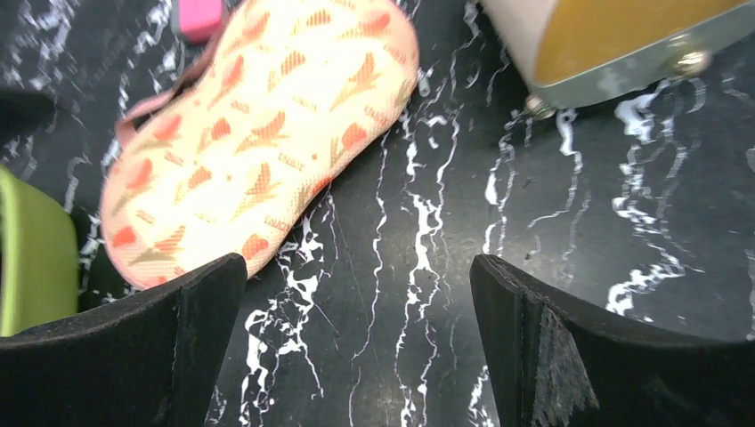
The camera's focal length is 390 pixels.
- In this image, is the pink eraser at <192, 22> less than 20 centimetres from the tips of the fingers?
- No
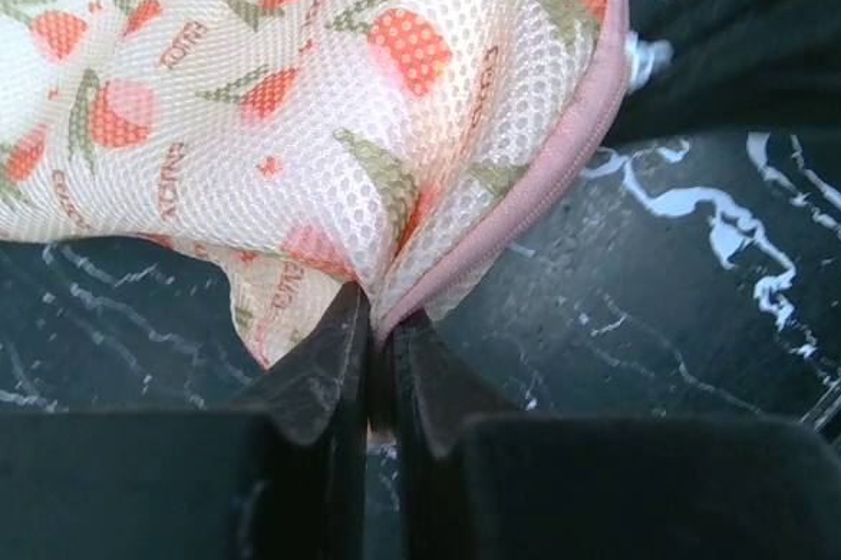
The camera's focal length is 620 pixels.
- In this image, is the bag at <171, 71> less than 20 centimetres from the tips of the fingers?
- Yes
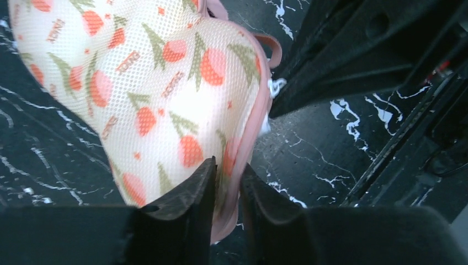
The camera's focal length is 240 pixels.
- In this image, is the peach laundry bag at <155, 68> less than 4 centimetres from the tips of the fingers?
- No
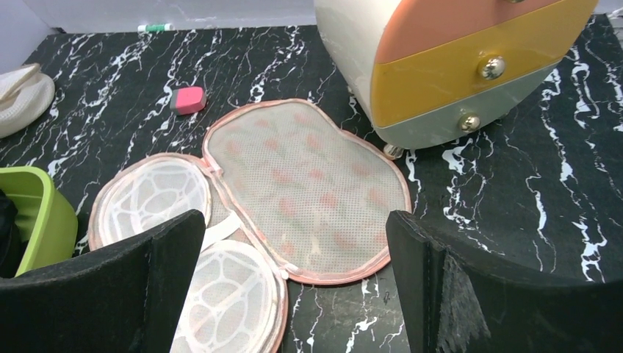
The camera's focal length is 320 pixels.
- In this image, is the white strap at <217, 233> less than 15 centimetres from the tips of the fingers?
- No
